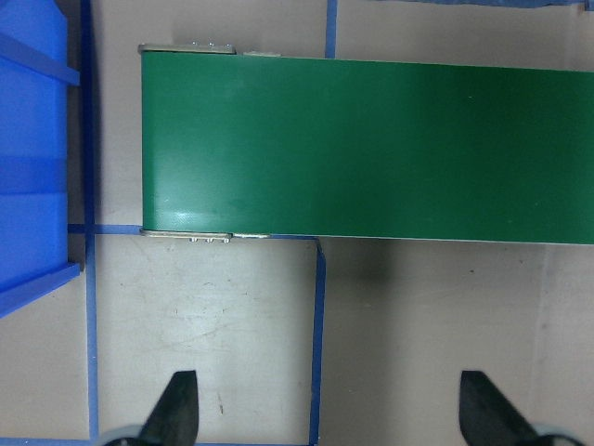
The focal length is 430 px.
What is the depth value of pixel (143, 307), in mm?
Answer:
453 mm, roughly.
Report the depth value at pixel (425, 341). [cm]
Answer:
46.5 cm.
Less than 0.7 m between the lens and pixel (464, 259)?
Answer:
yes
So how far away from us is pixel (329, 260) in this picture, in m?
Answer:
I'd say 0.452 m.
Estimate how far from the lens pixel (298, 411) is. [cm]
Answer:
47.1 cm from the camera.
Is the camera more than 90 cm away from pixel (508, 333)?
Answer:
no
